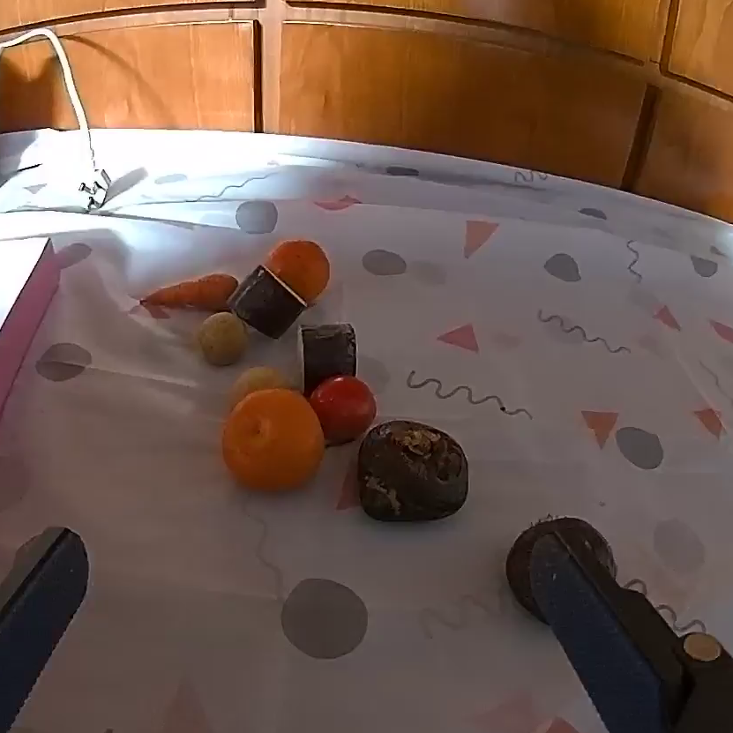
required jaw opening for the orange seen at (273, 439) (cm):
4.0
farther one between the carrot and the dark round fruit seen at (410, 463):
carrot
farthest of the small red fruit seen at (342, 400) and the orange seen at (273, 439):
small red fruit
